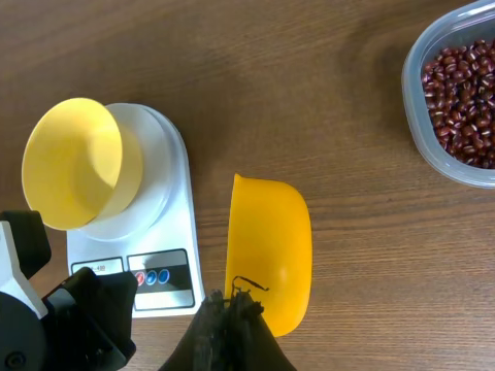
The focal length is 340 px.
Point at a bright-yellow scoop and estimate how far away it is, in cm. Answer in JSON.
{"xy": [268, 247], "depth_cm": 11.1}
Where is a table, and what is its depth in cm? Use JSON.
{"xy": [319, 103], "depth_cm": 31.1}
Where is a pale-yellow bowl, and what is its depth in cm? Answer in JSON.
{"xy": [69, 160], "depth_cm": 34.5}
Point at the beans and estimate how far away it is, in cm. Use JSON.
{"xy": [493, 93], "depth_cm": 22.3}
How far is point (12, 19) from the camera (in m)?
0.49
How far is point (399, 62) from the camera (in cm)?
29.1
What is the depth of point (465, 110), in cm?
22.8
